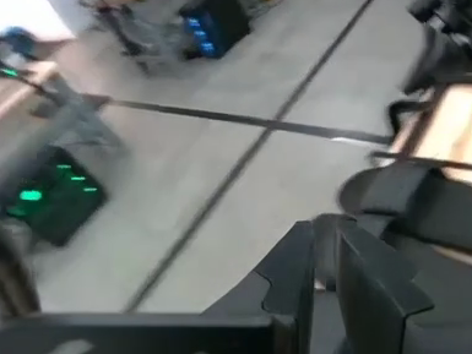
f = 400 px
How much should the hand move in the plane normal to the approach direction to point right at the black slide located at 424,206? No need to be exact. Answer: Right by 16 cm, down by 16 cm
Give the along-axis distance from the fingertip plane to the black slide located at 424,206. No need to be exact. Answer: 36 cm
